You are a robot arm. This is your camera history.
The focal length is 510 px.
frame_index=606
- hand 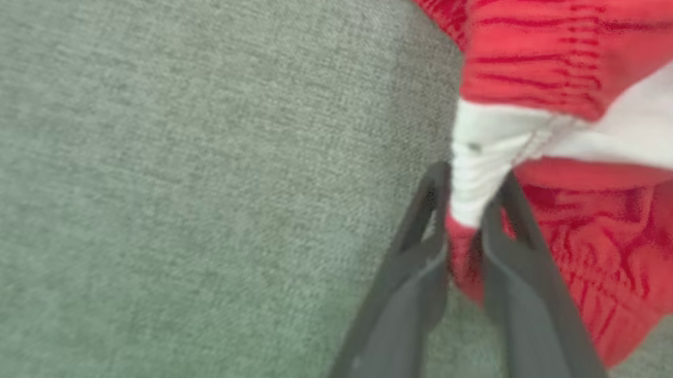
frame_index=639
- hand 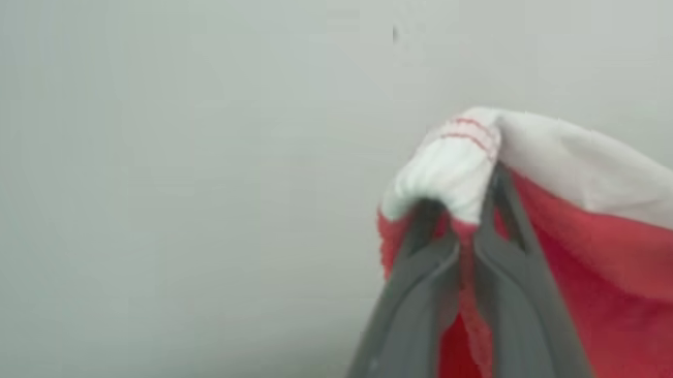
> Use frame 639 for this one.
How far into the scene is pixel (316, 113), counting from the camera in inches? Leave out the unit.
17.6
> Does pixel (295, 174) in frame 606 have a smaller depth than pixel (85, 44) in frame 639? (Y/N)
Y
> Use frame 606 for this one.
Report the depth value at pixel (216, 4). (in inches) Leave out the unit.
4.8
